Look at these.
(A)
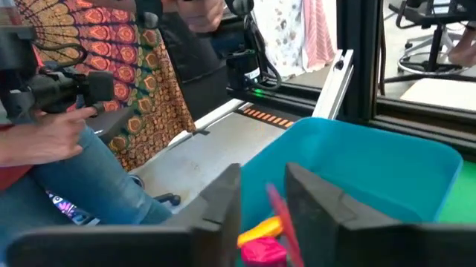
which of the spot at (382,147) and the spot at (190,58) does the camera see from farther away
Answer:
spot at (190,58)
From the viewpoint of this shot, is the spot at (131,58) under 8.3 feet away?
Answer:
Yes.
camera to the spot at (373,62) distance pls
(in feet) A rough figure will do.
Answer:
1
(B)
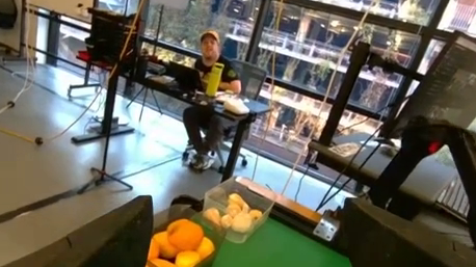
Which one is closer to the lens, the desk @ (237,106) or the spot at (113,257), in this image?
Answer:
spot at (113,257)
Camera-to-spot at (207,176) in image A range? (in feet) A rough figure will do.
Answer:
5
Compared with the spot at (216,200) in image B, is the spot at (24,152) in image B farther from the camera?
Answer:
Yes.
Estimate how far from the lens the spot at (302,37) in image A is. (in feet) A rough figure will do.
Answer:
9
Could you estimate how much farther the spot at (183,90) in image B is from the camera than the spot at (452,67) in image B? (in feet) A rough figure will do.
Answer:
4
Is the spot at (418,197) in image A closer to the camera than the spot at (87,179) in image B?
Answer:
Yes.
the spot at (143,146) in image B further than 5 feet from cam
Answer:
Yes.
